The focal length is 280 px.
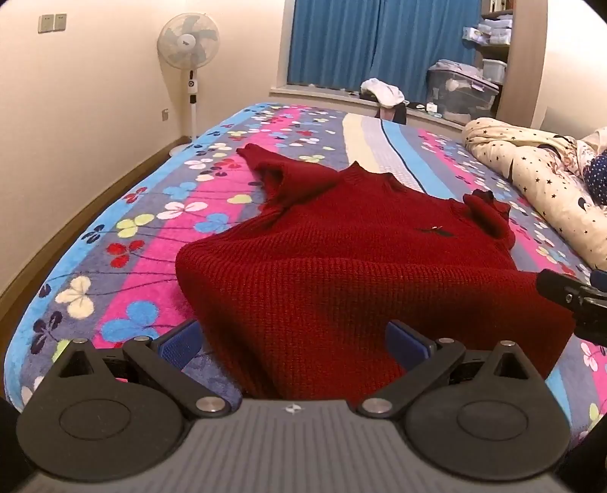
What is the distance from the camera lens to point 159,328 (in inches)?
9.18

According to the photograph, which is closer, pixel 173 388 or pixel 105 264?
pixel 173 388

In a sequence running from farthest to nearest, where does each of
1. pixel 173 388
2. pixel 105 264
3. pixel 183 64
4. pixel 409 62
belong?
pixel 409 62, pixel 183 64, pixel 105 264, pixel 173 388

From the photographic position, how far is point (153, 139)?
72.08 inches

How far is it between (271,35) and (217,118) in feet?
2.705

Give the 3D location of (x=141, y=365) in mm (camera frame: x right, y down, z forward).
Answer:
(-49, 36, 70)

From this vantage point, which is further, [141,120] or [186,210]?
[141,120]

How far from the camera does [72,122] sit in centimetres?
96.0

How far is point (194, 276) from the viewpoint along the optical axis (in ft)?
0.732

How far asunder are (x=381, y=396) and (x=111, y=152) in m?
1.875

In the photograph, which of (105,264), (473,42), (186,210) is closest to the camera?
(105,264)

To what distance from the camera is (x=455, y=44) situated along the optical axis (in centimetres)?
199.0

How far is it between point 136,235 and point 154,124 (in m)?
1.906

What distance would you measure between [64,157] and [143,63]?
94.6 cm

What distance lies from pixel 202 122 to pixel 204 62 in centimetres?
53.0

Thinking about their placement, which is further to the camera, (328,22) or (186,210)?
(328,22)

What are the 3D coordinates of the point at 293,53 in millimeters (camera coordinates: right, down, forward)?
(-79, -1877, 2285)

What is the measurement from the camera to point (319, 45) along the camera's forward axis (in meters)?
2.241

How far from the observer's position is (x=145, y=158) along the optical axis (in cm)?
176.1

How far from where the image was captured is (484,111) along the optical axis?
195.2 centimetres

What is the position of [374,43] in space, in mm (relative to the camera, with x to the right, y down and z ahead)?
(716, -2007, 2197)

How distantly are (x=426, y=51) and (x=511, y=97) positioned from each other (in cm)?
99.0

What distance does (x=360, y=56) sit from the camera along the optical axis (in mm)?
2278
